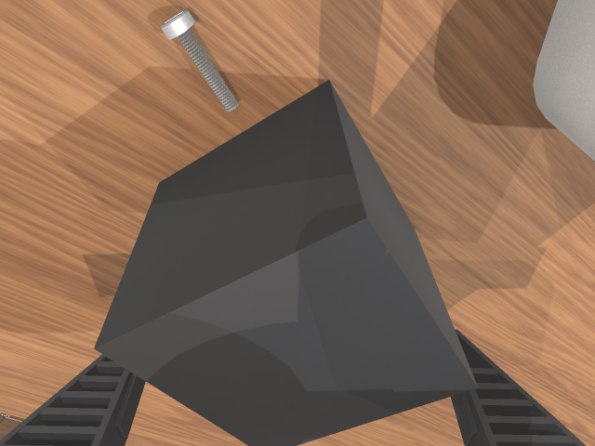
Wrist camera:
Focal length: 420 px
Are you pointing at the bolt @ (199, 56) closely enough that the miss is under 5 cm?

No.

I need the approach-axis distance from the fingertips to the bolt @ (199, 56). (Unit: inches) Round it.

1

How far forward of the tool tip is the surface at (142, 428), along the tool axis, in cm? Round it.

3

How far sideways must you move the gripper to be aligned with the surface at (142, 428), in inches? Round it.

left by 3

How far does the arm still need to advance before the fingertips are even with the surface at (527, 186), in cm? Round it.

4

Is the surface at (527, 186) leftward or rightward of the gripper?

right

